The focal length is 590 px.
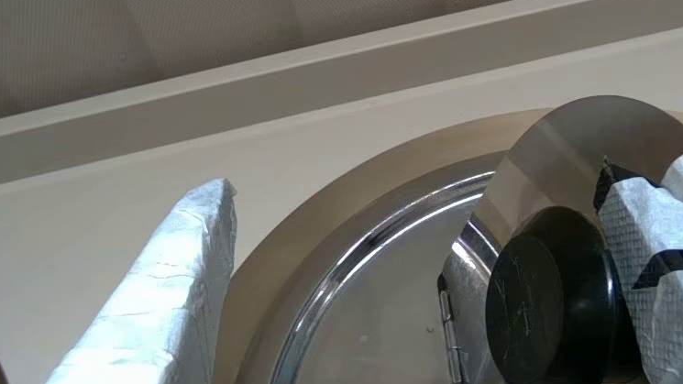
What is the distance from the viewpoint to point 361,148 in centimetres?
23.9

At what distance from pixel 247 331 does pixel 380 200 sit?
0.198 ft

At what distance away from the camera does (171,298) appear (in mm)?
73

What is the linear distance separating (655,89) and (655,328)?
7.39 inches

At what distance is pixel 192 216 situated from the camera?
0.295ft

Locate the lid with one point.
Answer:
(363, 367)

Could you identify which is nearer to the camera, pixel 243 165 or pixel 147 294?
pixel 147 294

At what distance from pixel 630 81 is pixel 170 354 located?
23.0cm

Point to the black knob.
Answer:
(555, 312)

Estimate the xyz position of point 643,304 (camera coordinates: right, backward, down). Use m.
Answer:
(0.042, -0.080, 0.016)

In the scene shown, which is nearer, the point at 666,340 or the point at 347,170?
the point at 666,340

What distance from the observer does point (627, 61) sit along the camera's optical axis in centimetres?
24.6

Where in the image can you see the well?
(370,167)

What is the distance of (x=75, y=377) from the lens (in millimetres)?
62

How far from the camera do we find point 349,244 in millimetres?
188

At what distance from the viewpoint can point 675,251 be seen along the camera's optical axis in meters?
0.075

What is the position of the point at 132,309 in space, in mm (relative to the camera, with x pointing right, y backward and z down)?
(-25, -71, 14)

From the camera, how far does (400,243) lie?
18.7cm

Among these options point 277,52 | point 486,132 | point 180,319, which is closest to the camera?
point 180,319

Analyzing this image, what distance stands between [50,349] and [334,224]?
100 mm
